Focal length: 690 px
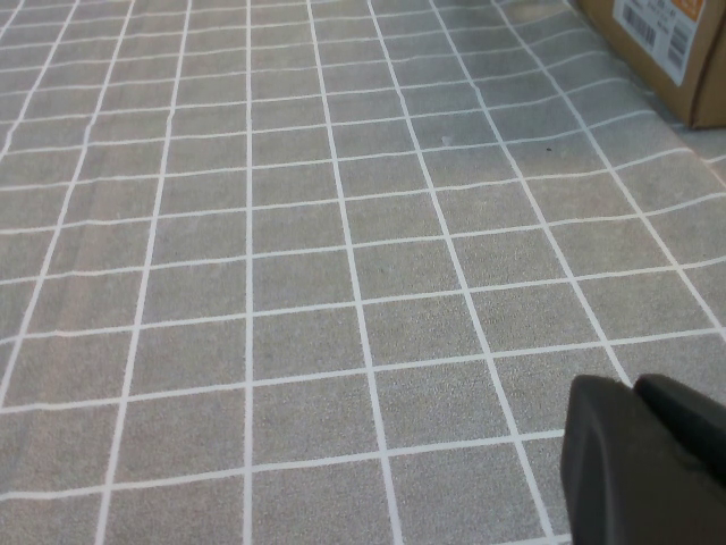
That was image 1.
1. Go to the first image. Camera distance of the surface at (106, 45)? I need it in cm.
50.6 cm
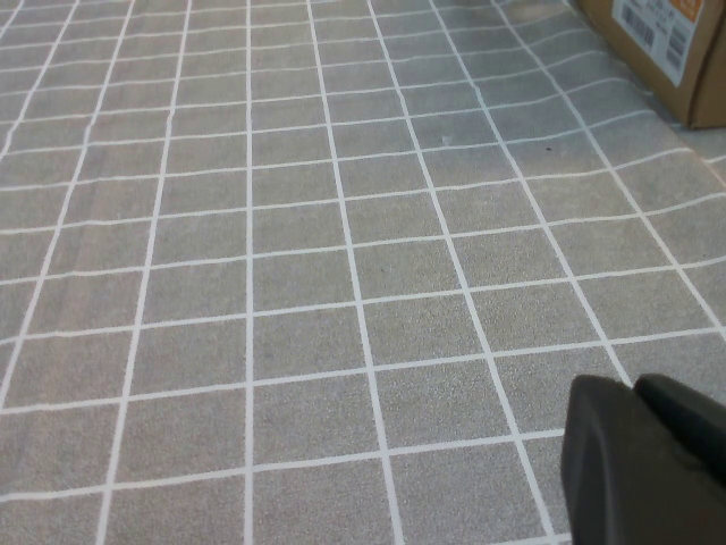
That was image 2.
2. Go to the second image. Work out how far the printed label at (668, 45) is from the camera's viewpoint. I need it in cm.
39.4 cm
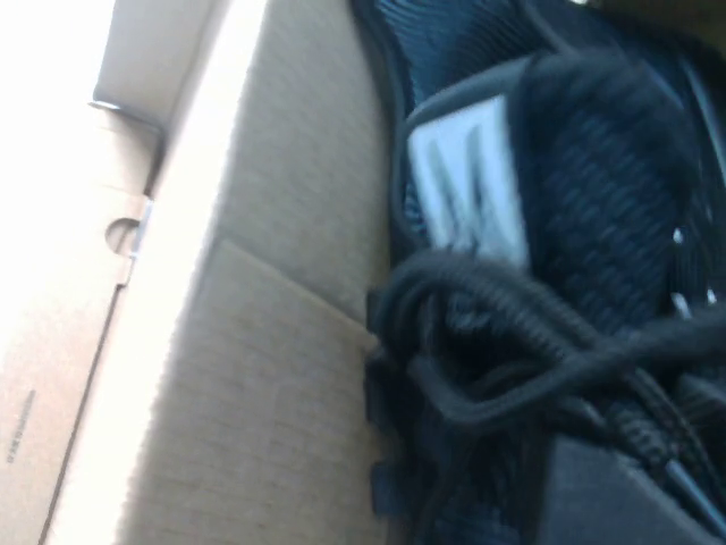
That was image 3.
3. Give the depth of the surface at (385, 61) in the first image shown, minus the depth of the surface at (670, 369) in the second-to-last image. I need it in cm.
20.4 cm
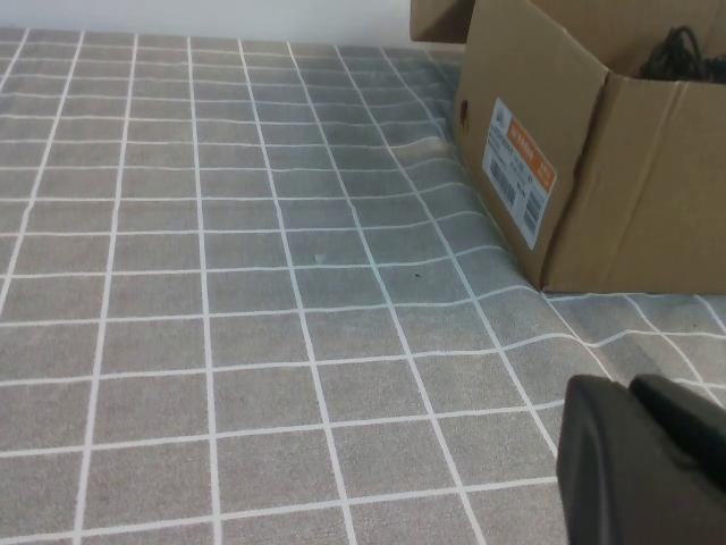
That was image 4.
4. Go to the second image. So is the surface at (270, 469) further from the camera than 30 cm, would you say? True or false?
False
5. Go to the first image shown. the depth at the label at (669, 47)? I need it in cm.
39.3 cm
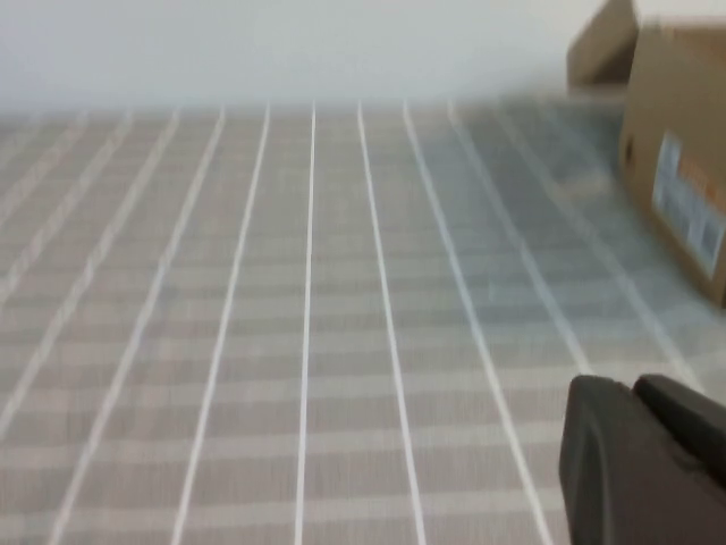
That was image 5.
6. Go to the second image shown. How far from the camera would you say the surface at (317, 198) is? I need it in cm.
35.8 cm
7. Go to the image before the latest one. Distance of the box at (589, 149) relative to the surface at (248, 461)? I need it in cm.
22.2 cm
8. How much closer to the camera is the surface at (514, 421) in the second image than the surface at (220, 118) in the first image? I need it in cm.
17.2 cm
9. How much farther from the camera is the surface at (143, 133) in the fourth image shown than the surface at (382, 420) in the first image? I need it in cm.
23.9 cm
